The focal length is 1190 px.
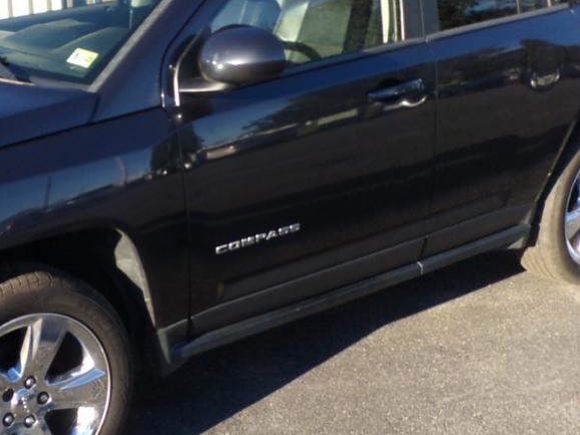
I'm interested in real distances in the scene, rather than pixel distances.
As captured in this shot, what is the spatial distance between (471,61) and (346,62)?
0.63 m

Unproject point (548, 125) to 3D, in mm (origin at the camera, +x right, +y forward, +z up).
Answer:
(1046, 4978, 380)

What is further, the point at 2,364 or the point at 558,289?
the point at 558,289

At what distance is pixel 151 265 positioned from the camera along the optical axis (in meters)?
3.67

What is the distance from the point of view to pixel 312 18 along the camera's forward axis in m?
4.15

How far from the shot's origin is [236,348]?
15.9 feet

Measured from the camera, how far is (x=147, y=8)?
3.84m

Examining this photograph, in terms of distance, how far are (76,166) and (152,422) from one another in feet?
3.85

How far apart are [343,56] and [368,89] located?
0.14 meters

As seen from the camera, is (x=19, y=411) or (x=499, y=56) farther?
(x=499, y=56)

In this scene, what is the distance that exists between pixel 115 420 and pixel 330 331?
153 centimetres

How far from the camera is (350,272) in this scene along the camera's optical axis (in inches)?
171

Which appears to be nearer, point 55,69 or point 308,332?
point 55,69

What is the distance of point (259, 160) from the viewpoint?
12.7 ft

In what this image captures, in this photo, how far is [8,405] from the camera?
3423mm

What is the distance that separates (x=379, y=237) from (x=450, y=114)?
1.78 ft

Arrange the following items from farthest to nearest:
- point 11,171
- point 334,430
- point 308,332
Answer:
point 308,332, point 334,430, point 11,171

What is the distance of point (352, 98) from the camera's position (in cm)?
413

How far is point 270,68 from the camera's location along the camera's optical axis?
144 inches

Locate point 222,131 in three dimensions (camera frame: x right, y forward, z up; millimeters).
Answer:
(-212, 3748, 272)

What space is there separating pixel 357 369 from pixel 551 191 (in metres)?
1.25

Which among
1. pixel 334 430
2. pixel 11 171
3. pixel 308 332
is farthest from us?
pixel 308 332

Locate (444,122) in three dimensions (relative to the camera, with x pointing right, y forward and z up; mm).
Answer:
(570, 4493, 356)
